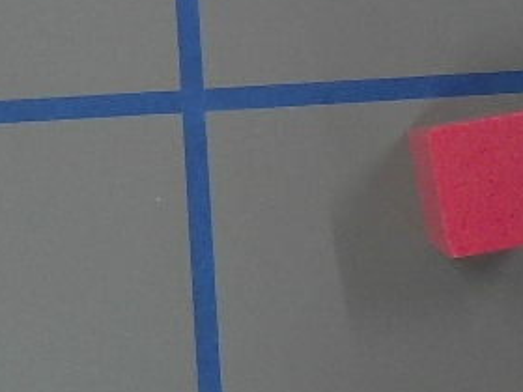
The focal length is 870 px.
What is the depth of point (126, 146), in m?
0.362
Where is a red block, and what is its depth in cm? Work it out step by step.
Position in the image: (492, 182)
Endpoints: (479, 117), (503, 251)
Apparent size = √((503 - 479)² + (251 - 117)²) = 136 px
Physical size ≈ 4.9 cm
Depth = focal length × physical size / apparent size = 870 × 4.9 / 136 = 31.3 cm
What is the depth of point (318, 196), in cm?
36.2
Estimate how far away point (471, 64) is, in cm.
36.4
